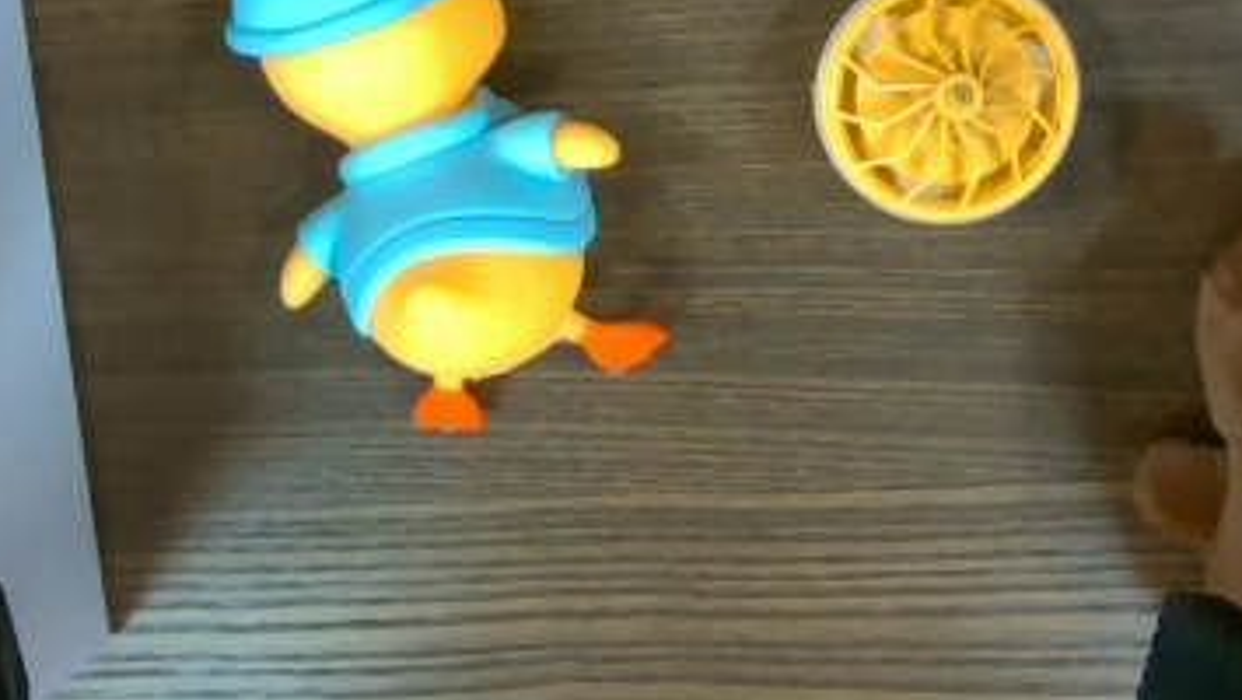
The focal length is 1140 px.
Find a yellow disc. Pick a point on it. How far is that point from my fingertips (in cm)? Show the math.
Where the fingertips would meet: pixel (588, 640), depth ~ 9.5 cm
Yellow disc: pixel (946, 89), depth ~ 22.1 cm
Forward = object depth - fingertip depth = 22.1 - 9.5 = 12.6 cm
Right of the fingertips ~ 6.9 cm
Down from the fingertips ~ -6.1 cm
Straight-line distance = sqrt(forward**2 + right**2 + down**2) = sqrt(12.6**2 + 6.9**2 + (-6.1)**2) = 15.6 cm
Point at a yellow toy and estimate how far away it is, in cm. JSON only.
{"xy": [449, 239], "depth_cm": 21.8}
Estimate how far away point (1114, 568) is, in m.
0.26
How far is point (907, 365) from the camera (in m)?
0.26
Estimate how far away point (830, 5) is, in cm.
25.2
